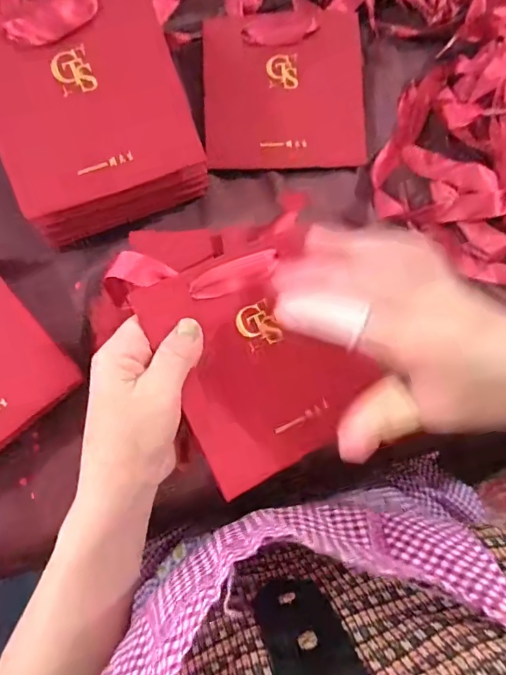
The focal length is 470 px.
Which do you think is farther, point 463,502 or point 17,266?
point 463,502

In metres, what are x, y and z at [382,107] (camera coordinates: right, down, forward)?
(0.120, -0.214, 0.446)

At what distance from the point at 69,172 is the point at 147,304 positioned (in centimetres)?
13.0

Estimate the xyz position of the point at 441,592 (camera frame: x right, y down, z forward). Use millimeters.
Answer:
(92, 125, 236)

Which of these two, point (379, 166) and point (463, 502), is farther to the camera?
point (463, 502)

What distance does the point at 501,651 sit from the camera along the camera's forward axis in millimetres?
199

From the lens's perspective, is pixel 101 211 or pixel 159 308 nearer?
pixel 159 308

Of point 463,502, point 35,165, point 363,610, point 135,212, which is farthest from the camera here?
point 463,502

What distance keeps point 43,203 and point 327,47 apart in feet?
0.939

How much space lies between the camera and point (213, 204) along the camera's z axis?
411mm

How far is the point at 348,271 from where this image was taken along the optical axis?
264mm

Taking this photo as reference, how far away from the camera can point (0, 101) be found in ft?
1.060

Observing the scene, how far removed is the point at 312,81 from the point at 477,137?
0.150 meters

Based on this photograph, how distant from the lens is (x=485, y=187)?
1.283 ft

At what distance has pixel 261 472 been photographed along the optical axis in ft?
0.945

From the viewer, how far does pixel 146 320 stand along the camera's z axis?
0.291m

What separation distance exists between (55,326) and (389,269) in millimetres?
262

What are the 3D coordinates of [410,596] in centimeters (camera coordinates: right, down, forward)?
(7.8, 12.9, 23.9)

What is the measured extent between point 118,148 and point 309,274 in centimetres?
18.6

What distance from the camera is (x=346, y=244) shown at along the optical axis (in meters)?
0.280

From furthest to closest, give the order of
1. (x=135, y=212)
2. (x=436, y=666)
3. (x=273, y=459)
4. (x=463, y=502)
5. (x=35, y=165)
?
1. (x=463, y=502)
2. (x=135, y=212)
3. (x=35, y=165)
4. (x=273, y=459)
5. (x=436, y=666)

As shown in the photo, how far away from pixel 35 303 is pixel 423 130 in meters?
0.377

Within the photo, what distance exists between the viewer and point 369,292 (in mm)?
253
